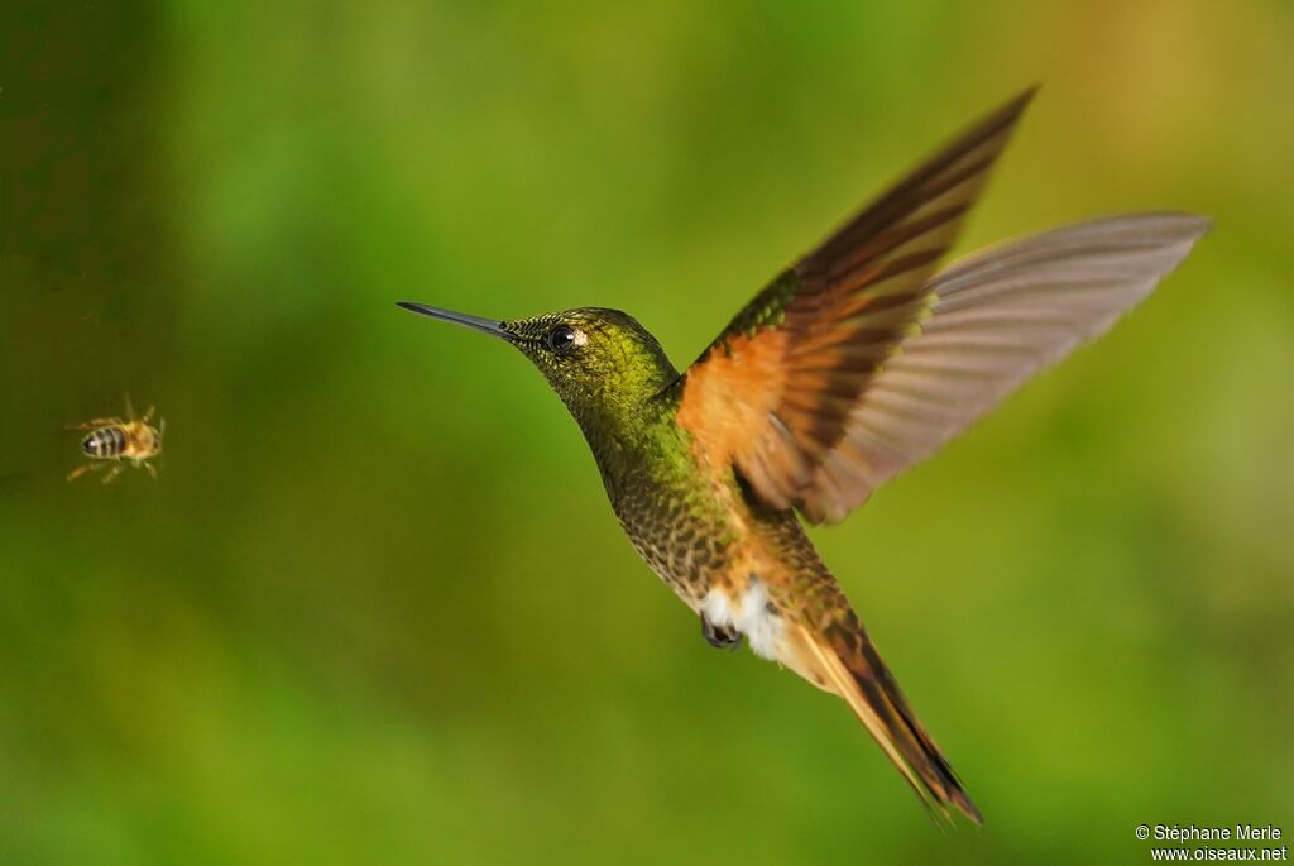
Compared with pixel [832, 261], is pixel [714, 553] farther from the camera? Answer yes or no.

Yes.

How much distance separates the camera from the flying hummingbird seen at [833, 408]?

Approximately 0.275m.

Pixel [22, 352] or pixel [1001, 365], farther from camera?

Pixel [22, 352].

